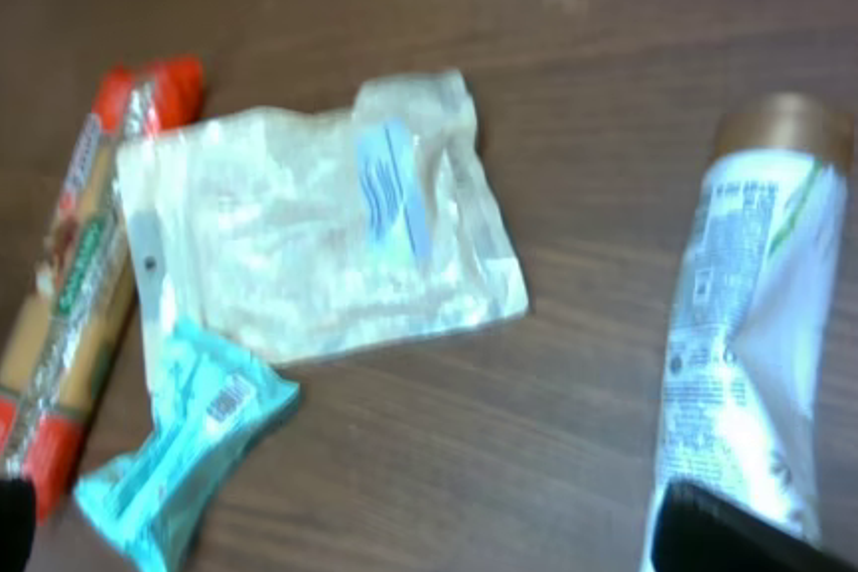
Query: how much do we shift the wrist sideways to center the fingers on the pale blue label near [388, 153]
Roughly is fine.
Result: I'd say 2 centimetres right.
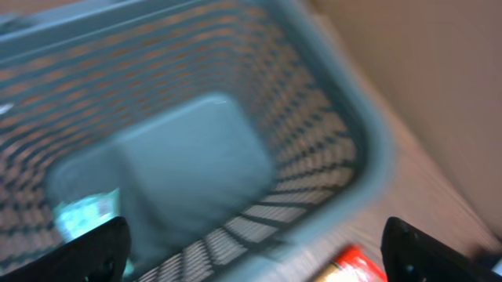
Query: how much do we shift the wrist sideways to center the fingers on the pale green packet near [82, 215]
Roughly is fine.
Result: I'd say 26 centimetres left.
